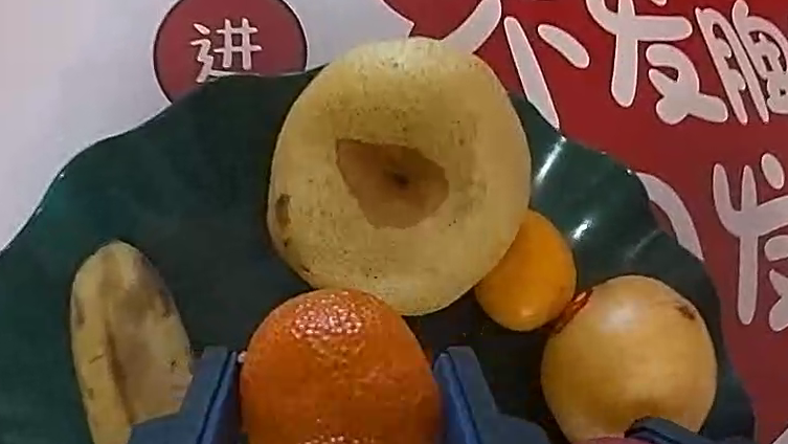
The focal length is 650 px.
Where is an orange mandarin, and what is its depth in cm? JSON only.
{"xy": [337, 396], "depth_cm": 10.2}
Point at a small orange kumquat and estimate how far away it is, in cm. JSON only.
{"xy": [530, 270], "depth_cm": 17.6}
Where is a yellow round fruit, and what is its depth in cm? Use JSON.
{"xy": [630, 354], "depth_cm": 14.8}
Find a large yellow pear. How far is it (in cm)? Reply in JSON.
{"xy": [400, 176], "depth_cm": 15.0}
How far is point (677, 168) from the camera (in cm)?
23.5
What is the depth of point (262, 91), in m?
0.19
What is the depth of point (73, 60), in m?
0.22
